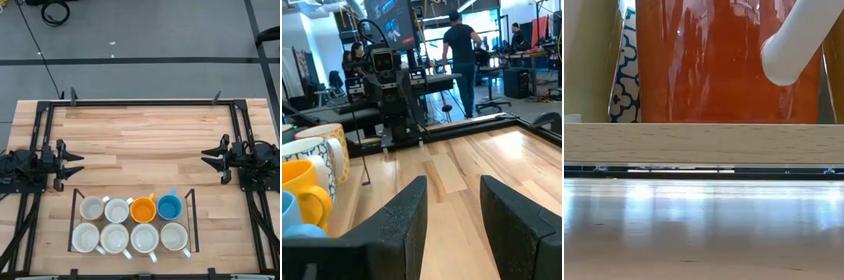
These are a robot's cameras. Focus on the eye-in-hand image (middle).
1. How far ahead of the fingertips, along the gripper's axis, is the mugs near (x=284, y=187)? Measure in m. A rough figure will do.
0.14
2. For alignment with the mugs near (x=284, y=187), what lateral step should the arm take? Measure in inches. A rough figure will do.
7 to the left
